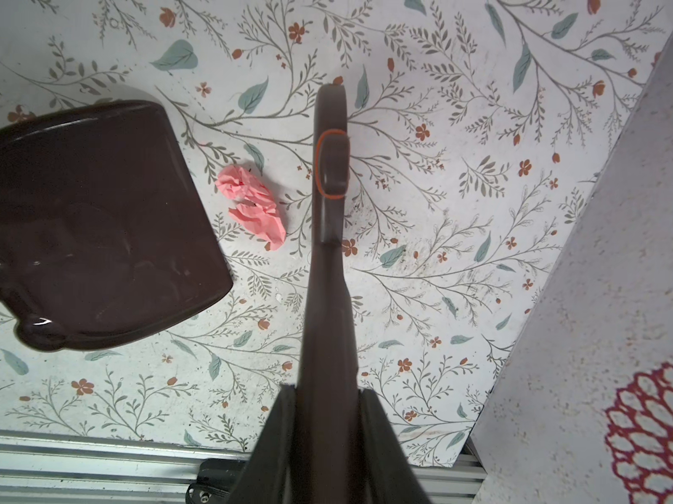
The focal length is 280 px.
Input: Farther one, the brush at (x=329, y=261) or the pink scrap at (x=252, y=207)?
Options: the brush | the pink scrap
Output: the pink scrap
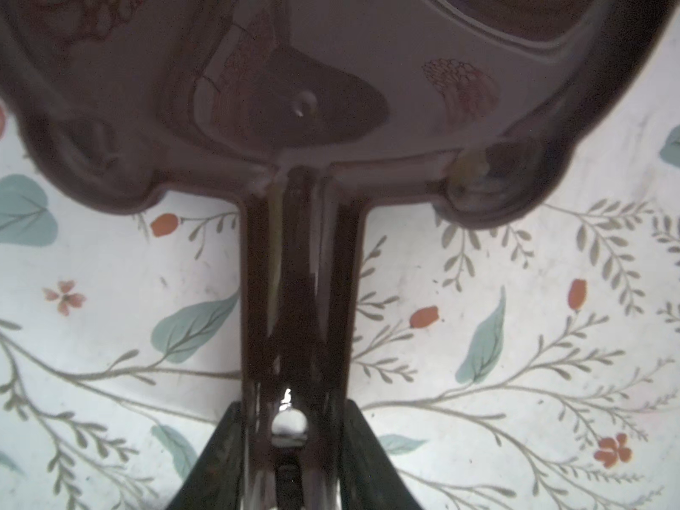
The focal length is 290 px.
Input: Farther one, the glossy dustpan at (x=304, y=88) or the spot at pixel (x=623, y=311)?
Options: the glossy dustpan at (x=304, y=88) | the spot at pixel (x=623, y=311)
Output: the spot at pixel (x=623, y=311)
